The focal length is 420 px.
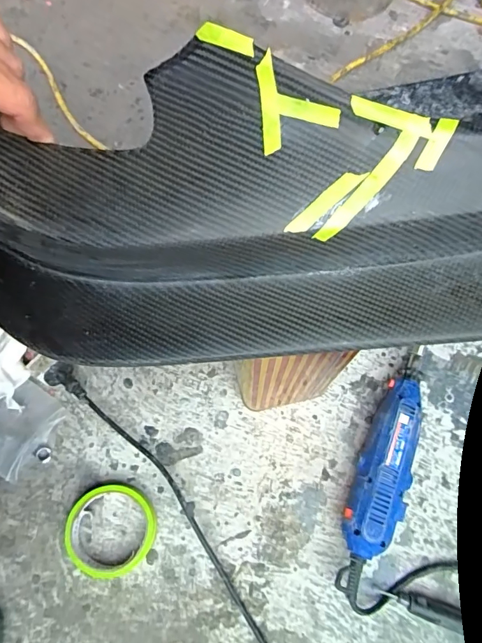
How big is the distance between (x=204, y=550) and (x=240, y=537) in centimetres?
4.1

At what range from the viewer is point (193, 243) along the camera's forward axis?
0.782ft

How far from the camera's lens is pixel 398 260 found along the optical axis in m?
0.27

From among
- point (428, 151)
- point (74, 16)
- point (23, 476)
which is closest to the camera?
point (428, 151)

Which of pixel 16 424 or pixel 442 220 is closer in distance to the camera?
pixel 442 220

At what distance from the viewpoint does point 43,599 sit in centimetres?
43.9

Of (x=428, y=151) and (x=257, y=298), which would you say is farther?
(x=257, y=298)

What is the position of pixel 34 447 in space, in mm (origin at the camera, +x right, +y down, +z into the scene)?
(-236, 144, 480)

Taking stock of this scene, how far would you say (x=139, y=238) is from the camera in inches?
9.39

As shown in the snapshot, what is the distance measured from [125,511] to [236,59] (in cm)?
44.5

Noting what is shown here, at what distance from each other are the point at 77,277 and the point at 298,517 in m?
0.35

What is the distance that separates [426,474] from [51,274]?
0.44m

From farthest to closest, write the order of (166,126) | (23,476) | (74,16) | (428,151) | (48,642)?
(74,16)
(23,476)
(48,642)
(166,126)
(428,151)

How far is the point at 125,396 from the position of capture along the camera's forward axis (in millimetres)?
513

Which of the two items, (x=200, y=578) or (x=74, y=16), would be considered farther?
(x=74, y=16)

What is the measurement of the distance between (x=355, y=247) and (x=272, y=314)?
0.06m

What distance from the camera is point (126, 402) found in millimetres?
511

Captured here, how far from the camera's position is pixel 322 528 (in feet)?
1.51

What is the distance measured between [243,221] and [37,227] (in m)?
0.12

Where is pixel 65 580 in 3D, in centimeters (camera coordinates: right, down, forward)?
(-18.6, 27.5, 44.6)

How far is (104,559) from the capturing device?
1.477ft

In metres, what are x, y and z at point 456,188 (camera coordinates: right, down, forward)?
(0.117, -0.072, 0.229)

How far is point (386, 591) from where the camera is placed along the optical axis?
0.43 m
